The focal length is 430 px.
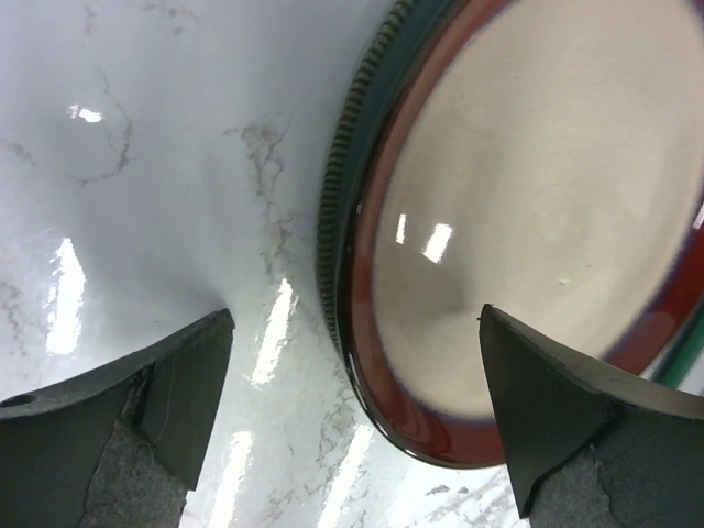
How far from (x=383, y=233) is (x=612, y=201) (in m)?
0.104

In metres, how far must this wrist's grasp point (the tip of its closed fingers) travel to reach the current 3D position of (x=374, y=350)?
0.015

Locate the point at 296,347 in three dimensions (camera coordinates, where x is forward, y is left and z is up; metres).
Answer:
(0.169, 0.024, -0.032)

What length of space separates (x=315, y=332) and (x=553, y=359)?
0.313 feet

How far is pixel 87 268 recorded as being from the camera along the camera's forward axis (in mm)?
127

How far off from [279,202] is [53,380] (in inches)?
3.63

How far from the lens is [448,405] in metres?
0.183

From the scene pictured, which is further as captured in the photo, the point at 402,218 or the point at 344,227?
the point at 402,218

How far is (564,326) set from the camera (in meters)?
0.196

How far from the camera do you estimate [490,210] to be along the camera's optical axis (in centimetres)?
15.6

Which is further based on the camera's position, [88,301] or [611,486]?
[88,301]

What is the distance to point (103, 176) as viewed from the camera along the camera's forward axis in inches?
4.71

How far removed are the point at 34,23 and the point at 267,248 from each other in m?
0.083

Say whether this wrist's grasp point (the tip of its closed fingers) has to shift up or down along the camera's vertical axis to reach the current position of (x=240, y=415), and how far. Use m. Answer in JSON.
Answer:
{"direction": "down", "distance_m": 0.041}

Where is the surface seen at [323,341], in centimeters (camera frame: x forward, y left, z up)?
(17.3, 1.4, -3.0)

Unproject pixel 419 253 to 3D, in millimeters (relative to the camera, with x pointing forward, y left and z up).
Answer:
(153, -22, 4)

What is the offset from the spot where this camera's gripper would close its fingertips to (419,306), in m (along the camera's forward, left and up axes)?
(0.012, -0.025, 0.003)

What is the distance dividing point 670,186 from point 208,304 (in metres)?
0.199

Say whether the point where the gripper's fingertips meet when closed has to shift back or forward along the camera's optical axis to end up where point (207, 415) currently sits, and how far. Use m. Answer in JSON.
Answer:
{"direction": "back", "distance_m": 0.024}

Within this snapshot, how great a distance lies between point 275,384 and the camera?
172mm

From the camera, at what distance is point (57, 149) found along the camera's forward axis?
11.3cm

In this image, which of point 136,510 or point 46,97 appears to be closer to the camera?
point 136,510

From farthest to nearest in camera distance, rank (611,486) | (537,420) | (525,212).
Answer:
(525,212)
(537,420)
(611,486)

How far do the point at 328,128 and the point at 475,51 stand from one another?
2.00 inches

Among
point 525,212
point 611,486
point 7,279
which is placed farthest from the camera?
point 525,212

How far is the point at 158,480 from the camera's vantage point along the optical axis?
9.6 cm

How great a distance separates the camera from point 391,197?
140 mm
